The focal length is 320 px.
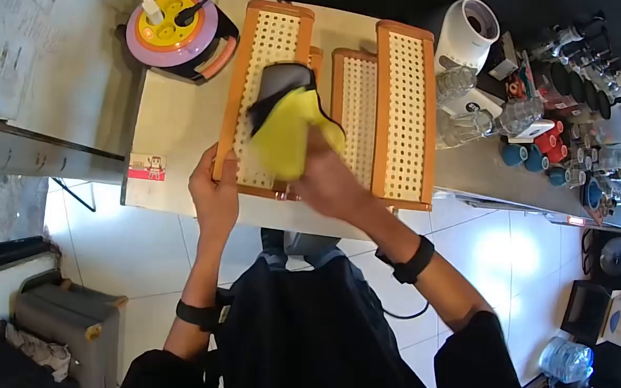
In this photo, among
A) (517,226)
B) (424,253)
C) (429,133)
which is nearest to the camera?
(424,253)

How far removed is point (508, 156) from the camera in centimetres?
81.3

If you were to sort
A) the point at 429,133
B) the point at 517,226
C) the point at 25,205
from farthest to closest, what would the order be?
the point at 517,226 > the point at 25,205 > the point at 429,133

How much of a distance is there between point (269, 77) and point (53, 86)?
35.0 centimetres

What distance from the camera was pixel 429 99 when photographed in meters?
0.490

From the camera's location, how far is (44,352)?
0.772 metres

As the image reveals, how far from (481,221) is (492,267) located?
0.310m

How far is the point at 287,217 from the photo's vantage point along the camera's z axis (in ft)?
2.159

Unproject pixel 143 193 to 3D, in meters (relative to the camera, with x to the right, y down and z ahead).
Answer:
(-0.324, -0.001, 0.567)

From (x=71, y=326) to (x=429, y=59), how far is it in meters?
1.391

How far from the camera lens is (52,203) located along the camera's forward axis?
126.6 centimetres

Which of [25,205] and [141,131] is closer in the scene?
[141,131]

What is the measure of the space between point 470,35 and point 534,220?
1667mm

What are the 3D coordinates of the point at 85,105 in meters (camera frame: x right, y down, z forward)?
(-0.429, -0.175, 0.493)

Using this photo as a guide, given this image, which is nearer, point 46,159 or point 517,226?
point 46,159

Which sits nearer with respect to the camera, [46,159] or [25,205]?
[46,159]

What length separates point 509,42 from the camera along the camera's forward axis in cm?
68.2

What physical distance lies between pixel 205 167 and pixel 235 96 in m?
0.112

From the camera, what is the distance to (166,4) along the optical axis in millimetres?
504

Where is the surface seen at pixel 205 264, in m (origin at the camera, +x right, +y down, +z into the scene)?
(-0.134, 0.092, 0.393)

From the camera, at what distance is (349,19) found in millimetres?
630

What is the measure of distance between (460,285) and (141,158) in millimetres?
591

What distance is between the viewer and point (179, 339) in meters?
0.365
